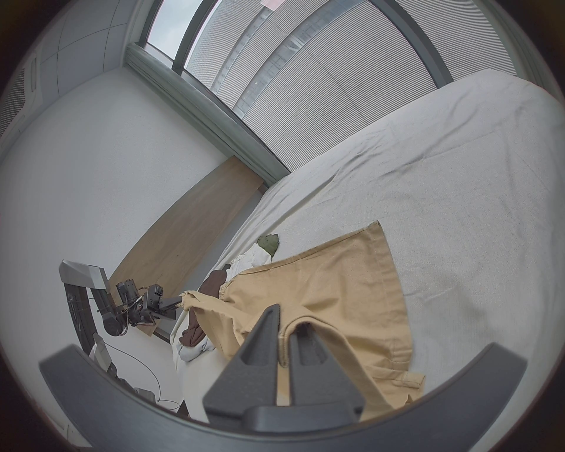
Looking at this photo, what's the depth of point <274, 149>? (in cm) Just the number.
126.1

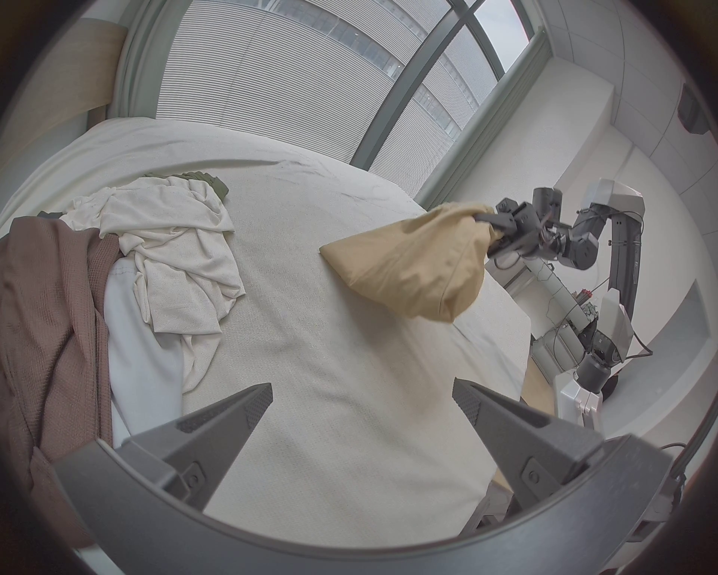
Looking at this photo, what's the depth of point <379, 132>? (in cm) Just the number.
113.5

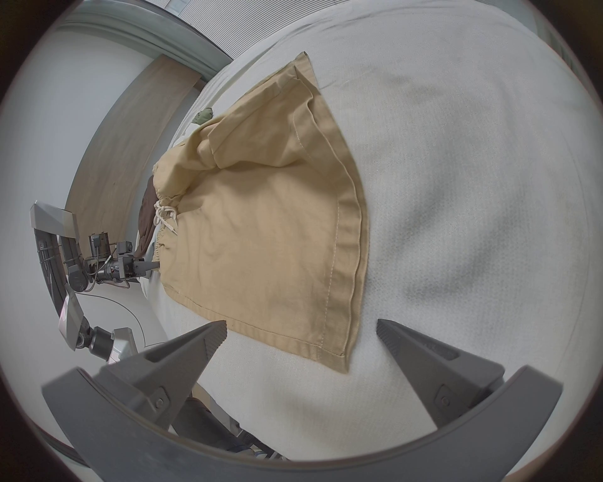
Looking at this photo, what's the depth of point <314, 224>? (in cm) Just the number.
12.7

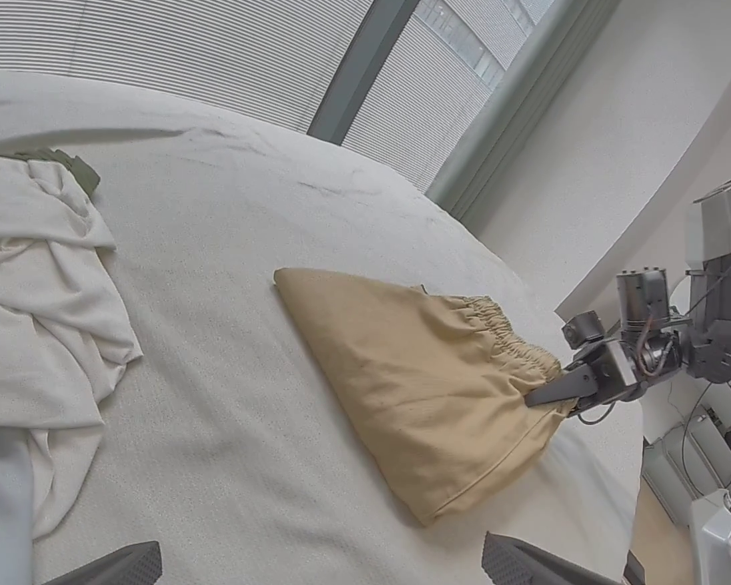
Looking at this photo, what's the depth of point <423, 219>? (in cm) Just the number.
98.8

